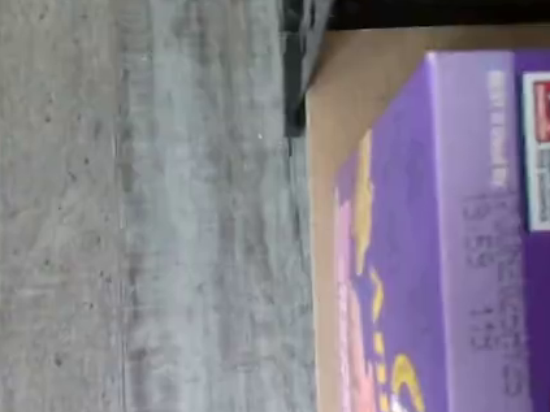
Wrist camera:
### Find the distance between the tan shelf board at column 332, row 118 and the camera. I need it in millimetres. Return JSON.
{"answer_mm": 326}

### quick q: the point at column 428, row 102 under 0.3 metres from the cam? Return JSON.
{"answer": true}

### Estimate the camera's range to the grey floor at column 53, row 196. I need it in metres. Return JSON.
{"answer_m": 0.389}

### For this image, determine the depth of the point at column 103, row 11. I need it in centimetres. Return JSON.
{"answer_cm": 39.9}

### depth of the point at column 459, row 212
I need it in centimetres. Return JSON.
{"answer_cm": 12.2}

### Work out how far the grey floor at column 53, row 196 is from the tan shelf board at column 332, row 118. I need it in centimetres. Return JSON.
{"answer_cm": 15.1}

